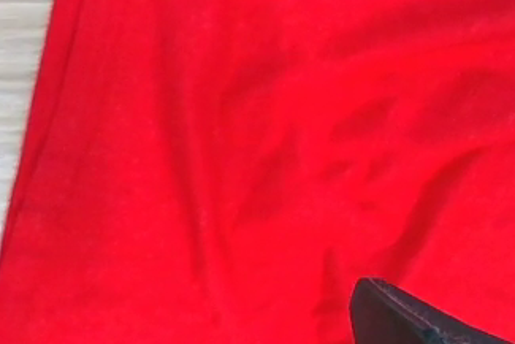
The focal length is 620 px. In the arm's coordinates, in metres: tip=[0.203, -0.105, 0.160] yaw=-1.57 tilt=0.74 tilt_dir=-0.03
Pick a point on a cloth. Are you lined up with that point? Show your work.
Cloth: pixel (347, 53)
Where the gripper would land if lowered vertically: (164, 208)
Offset right in the picture: about 0.084 m
Offset up in the picture: about 0.072 m
Picture right, in the arm's axes = (cos(yaw), sin(yaw)) = (cos(-1.57), sin(-1.57)) = (0.001, -1.000)
Picture up, in the arm's axes = (-sin(yaw), cos(yaw)) = (1.000, 0.001)
Move = offset right * picture right + offset up * picture up = 0.084 * (0.001, -1.000) + 0.072 * (1.000, 0.001) = (0.072, -0.084) m
Goal = tip + move = (0.203, -0.105) + (0.072, -0.084) = (0.275, -0.189) m
Distance to move = sqrt(0.072^2 + (-0.084)^2) = 0.111 m
Lined up (within 0.02 m)? 0.111 >= 0.02, so no
